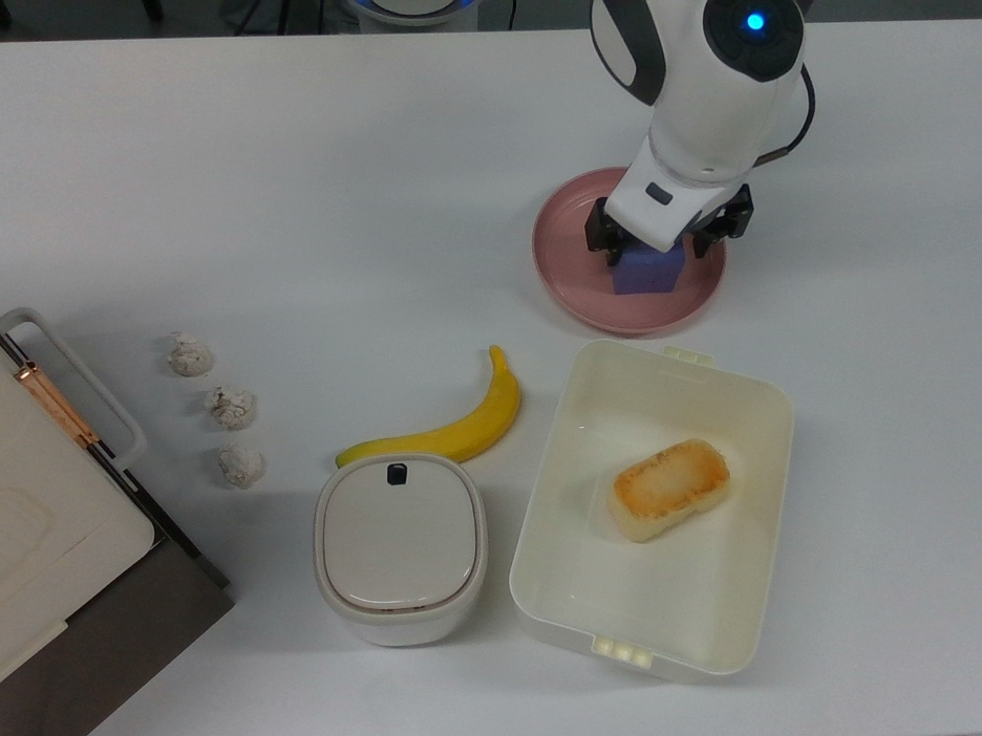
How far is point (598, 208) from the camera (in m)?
0.854
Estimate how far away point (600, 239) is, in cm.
87.5
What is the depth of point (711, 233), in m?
0.883
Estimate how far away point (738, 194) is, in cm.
85.2
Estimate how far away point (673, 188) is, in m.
0.735
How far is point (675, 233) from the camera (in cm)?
73.4
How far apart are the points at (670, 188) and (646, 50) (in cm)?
11.3
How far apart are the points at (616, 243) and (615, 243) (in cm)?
0.1
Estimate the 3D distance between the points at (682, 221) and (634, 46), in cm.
14.0
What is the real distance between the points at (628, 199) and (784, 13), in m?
0.178
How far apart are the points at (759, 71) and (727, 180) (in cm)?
12.4
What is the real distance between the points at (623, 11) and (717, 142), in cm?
11.5
